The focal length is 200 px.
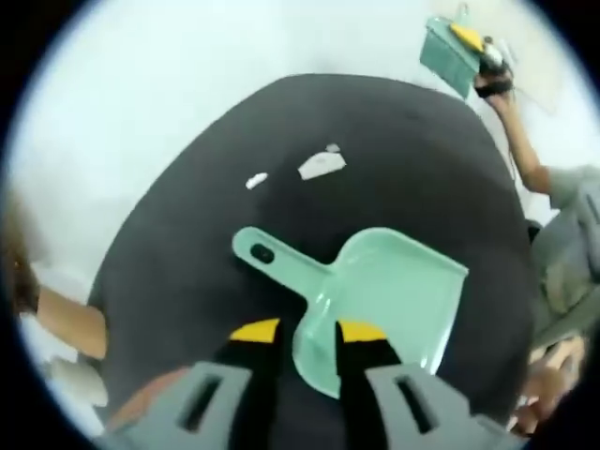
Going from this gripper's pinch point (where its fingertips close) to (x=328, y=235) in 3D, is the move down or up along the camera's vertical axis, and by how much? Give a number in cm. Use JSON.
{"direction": "up", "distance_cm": 4.2}

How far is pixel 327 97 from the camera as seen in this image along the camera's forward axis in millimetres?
396

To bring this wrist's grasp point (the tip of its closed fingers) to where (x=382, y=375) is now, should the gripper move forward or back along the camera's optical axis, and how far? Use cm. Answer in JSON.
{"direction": "back", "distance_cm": 7.0}

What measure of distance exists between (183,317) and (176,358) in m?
0.048

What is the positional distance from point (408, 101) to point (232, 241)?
0.475 m

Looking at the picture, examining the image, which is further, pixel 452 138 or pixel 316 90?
pixel 316 90

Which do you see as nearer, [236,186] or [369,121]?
[236,186]

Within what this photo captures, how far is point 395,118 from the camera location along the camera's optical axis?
308mm

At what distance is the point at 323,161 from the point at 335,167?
0.016m

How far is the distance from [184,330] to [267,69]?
29.61 inches

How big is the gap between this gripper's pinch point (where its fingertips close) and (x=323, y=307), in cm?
2.5

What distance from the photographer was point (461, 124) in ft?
0.969

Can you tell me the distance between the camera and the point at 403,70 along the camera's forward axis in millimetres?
444

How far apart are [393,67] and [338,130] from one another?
18.41 inches

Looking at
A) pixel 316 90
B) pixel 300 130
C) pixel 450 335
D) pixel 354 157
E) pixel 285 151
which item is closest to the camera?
pixel 450 335

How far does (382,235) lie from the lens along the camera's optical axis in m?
0.160

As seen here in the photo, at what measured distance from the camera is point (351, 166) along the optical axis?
9.49 inches

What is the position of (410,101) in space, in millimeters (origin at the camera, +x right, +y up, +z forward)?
(243, 303, 359)

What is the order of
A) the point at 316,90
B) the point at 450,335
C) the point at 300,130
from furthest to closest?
1. the point at 316,90
2. the point at 300,130
3. the point at 450,335

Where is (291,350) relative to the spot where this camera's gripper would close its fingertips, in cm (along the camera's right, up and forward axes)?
(-1.2, -4.9, 1.2)

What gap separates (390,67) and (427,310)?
70.7 cm

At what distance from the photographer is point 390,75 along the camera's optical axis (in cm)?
48.0

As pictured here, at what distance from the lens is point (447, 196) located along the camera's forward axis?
197mm

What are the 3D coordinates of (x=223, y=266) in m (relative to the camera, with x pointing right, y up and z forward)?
(-0.088, -0.041, 0.186)

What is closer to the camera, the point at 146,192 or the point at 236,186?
the point at 236,186

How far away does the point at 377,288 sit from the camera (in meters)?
0.152

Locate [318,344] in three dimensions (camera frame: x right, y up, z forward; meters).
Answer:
(0.007, -0.089, 0.131)
